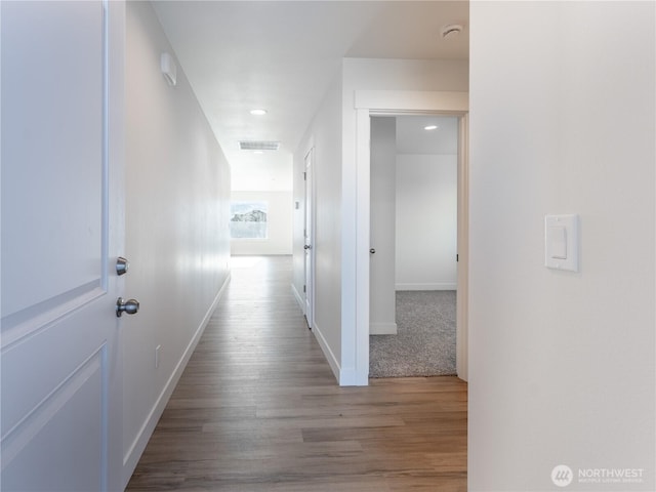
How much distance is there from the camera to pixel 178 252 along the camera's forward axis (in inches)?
112

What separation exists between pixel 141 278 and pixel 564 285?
71.4 inches

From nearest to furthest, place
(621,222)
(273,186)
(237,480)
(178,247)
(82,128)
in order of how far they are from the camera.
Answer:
1. (621,222)
2. (82,128)
3. (237,480)
4. (178,247)
5. (273,186)

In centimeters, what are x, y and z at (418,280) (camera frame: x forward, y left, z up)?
(703, -165, -62)

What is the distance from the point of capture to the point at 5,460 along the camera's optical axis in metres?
0.59

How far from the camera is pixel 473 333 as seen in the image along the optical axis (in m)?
1.22

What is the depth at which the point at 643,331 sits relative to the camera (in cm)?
62

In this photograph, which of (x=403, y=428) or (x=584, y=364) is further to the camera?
(x=403, y=428)

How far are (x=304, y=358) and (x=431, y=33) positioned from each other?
2668 millimetres

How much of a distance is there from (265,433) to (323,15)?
2370mm

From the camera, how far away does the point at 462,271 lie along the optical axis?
9.78ft

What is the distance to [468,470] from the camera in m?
1.22

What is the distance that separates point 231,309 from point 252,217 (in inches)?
361

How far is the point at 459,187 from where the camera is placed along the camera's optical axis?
3.01 m

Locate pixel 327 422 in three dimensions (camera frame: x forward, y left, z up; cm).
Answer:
(226, 0, -103)

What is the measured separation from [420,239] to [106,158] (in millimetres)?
6395

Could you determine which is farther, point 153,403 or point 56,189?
point 153,403

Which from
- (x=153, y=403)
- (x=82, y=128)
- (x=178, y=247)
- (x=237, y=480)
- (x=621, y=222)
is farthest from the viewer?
(x=178, y=247)

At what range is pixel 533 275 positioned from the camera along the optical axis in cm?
91

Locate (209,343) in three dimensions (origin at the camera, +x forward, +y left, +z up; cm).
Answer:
(380, 116, -96)

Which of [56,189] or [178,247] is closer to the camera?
[56,189]

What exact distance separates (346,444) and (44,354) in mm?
1705

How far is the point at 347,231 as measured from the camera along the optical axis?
280 cm
